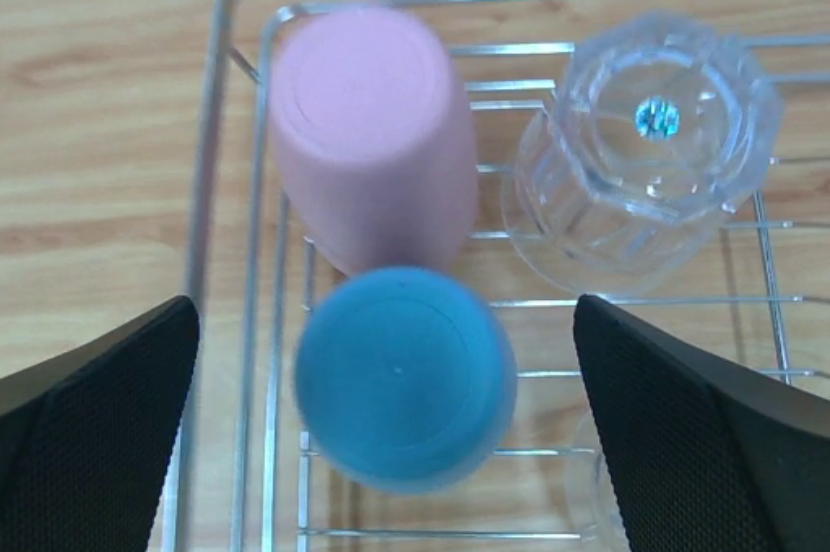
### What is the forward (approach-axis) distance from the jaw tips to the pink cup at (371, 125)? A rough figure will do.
5 cm

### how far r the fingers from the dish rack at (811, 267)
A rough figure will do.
24 cm

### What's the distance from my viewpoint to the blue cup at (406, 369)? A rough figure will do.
15 cm

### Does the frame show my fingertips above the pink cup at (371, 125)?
no

